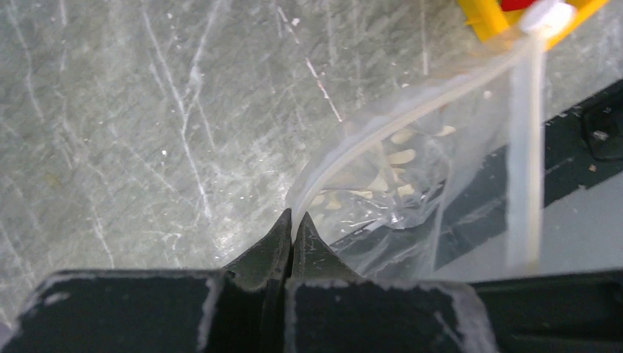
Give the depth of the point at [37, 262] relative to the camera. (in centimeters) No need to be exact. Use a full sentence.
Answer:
From the look of it, the point at [37, 262] is 39 centimeters from the camera.
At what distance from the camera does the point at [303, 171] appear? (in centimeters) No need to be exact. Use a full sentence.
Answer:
In camera coordinates, the point at [303, 171] has a depth of 38 centimeters.
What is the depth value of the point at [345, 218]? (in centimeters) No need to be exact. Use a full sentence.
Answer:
The z-distance from the camera to the point at [345, 218] is 42 centimeters.
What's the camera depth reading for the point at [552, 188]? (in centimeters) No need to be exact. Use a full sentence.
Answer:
The range from the camera to the point at [552, 188] is 43 centimeters.
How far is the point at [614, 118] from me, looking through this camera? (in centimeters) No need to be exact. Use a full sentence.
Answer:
The point at [614, 118] sits 40 centimeters from the camera.
